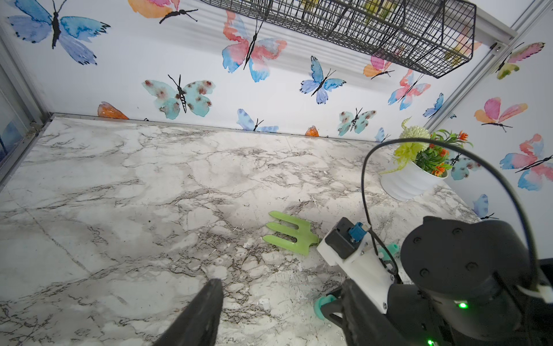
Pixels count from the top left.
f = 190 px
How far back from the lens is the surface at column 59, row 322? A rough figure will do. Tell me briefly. 22 cm from the camera.
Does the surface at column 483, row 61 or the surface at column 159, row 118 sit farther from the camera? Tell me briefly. Farther: the surface at column 483, row 61
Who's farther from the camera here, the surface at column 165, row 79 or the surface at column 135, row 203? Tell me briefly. Farther: the surface at column 165, row 79
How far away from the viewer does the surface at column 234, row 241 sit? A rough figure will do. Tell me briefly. 34 cm from the camera.
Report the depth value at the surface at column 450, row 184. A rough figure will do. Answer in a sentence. It's about 76 cm away.
